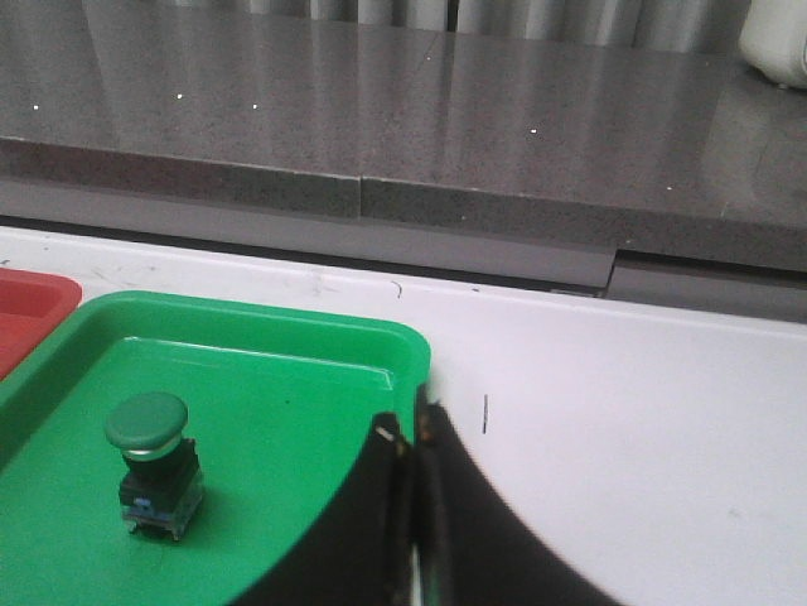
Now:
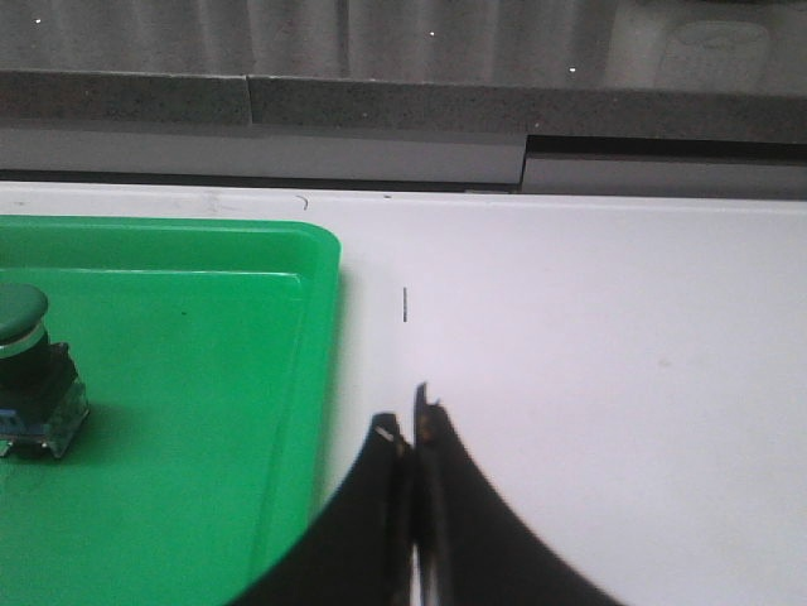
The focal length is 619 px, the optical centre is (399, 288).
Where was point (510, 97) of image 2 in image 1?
[603, 215]
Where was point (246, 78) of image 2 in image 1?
[360, 179]
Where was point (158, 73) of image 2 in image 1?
[283, 169]
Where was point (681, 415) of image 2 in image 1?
[745, 574]
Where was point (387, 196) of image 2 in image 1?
[476, 289]
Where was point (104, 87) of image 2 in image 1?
[235, 176]
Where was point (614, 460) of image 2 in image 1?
out of view
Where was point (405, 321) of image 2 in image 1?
[484, 432]
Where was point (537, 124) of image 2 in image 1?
[629, 240]
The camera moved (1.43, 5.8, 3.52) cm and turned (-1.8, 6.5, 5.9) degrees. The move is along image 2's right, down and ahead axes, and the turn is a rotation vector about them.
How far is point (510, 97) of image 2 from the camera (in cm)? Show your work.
Match in image 1: (603, 215)
Lens distortion: small
Corrected for the turn = (603, 215) rotated by (1.8, -6.5, -5.9) degrees = (519, 181)
Shift in y = 181 - 97 = 84 px
Pixels from centre = 181 - 288 = -107 px
Depth = (focal length · move down - pixels from centre · move ahead) / shift = (619 · 5.8 - (-107) · 3.52) / 84 = (3590.2 - (-376.64)) / 84 = 3966.84 / 84 = 47.2 cm
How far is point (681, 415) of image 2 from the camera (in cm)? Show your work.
Match in image 1: (745, 574)
Lens distortion: small
Corrected for the turn = (745, 574) rotated by (1.8, -6.5, -5.9) degrees = (679, 505)
Shift in y = 505 - 415 = 90 px
Pixels from centre = 505 - 288 = 217 px
Depth = (focal length · move down - pixels from centre · move ahead) / shift = (619 · 5.8 - 217 · 3.52) / 90 = (3590.2 - 763.84) / 90 = 2826.36 / 90 = 31.4 cm
